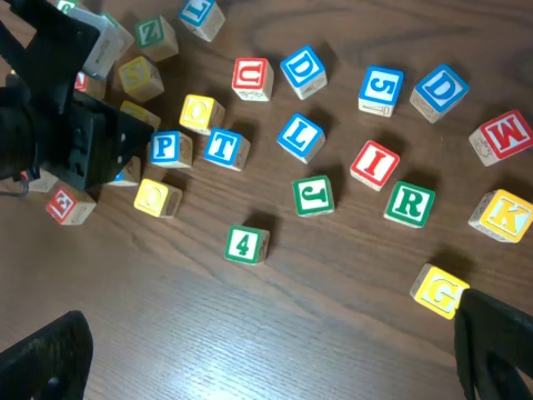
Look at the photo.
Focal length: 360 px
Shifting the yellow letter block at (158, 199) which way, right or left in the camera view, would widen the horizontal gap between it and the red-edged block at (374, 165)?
left

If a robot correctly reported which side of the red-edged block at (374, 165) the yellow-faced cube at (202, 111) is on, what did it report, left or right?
left

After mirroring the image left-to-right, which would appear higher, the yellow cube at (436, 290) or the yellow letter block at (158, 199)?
the yellow letter block

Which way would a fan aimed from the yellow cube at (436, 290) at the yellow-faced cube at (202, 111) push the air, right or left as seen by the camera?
left

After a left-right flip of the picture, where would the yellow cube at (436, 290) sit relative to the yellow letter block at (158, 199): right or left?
left

